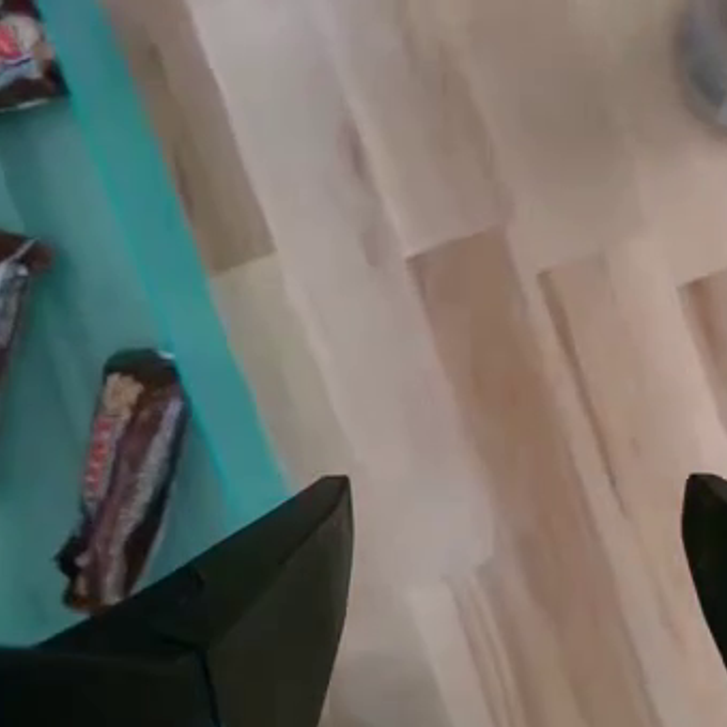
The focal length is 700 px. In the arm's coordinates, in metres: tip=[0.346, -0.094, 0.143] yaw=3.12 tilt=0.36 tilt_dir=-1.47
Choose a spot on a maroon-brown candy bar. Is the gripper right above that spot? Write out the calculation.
Maroon-brown candy bar: at (142, 405)
Spot straight below the gripper: (510, 431)
Offset right in the image ≈ -0.126 m
Offset up in the image ≈ 0.011 m
Image right, in the arm's axes = (cos(yaw), sin(yaw)) = (cos(3.12), sin(3.12)) = (-1.000, 0.022)
Image up, in the arm's axes = (-sin(yaw), cos(yaw)) = (-0.022, -1.000)
Move = offset right * image right + offset up * image up = -0.126 * (-1.000, 0.022) + 0.011 * (-0.022, -1.000) = (0.126, -0.014) m
Goal = tip + move = (0.346, -0.094) + (0.126, -0.014) = (0.472, -0.108) m
Length of the move = sqrt(0.126^2 + (-0.014)^2) = 0.127 m
Lined up (within 0.02 m)? 0.127 >= 0.02, so no
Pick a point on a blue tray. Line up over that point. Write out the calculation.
Blue tray: at (48, 172)
Spot straight below the gripper: (510, 431)
Offset right in the image ≈ -0.174 m
Offset up in the image ≈ 0.098 m
Image right, in the arm's axes = (cos(yaw), sin(yaw)) = (cos(3.12), sin(3.12)) = (-1.000, 0.022)
Image up, in the arm's axes = (-sin(yaw), cos(yaw)) = (-0.022, -1.000)
Move = offset right * image right + offset up * image up = -0.174 * (-1.000, 0.022) + 0.098 * (-0.022, -1.000) = (0.172, -0.102) m
Goal = tip + move = (0.346, -0.094) + (0.172, -0.102) = (0.518, -0.196) m
Length of the move = sqrt(0.172^2 + (-0.102)^2) = 0.200 m
Lined up to begin with (within 0.02 m)? 0.200 >= 0.02, so no
